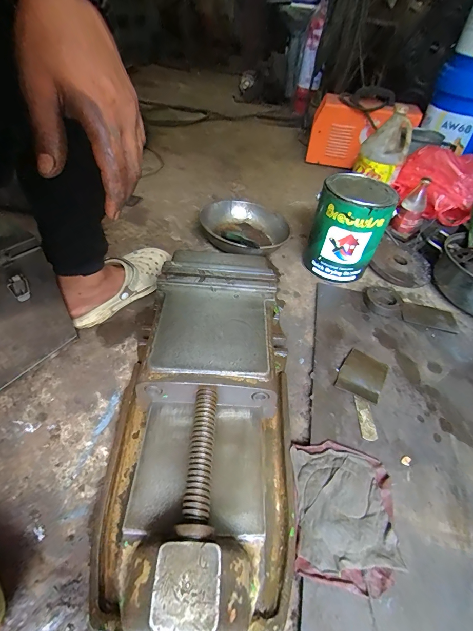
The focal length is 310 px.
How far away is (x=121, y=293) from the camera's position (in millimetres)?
609

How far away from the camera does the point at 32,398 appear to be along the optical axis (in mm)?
498

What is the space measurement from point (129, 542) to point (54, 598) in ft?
0.404

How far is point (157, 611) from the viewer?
243 millimetres

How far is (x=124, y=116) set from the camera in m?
0.234

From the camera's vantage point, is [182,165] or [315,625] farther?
[182,165]

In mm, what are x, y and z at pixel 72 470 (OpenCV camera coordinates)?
(-228, 215, 432)

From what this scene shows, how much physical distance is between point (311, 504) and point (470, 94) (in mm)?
1472

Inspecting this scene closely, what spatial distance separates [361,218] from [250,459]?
0.537 m

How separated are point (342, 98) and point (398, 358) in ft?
4.316

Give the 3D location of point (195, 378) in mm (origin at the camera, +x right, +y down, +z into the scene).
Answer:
(-53, 81, 397)

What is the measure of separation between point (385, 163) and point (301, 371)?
847mm

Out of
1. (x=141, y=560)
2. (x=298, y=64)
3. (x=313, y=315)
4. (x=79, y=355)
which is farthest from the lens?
(x=298, y=64)

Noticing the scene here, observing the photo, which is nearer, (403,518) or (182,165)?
(403,518)

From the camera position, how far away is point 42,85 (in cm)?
21.1

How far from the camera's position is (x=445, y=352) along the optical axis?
2.124 feet

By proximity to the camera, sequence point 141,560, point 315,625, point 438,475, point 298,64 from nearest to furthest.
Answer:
point 141,560 < point 315,625 < point 438,475 < point 298,64

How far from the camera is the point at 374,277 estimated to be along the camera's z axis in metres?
0.822

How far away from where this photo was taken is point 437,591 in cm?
36.4

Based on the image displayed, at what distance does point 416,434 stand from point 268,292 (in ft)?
1.089

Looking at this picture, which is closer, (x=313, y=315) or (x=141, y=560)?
(x=141, y=560)

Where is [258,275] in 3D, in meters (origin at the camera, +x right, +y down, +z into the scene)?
(0.039, -0.072, 0.560)

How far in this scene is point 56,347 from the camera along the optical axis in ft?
1.816
